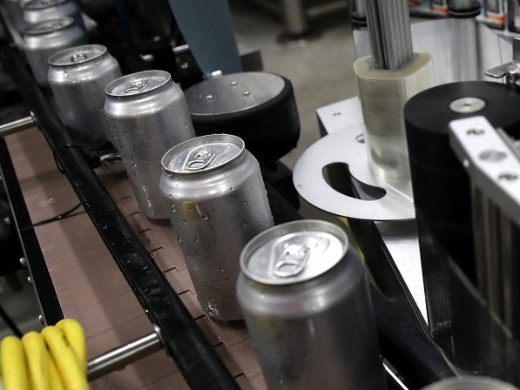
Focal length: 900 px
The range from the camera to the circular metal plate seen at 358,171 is 28.9 in.
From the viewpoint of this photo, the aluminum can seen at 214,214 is 21.0 in away.
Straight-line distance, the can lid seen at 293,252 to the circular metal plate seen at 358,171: 10.2 in.
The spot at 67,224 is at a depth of 29.4 in.
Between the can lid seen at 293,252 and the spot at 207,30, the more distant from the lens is the spot at 207,30.
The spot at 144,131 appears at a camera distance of 24.9 in.
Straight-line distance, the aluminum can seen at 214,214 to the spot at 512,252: 7.2 in.
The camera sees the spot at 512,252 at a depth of 17.8 in.
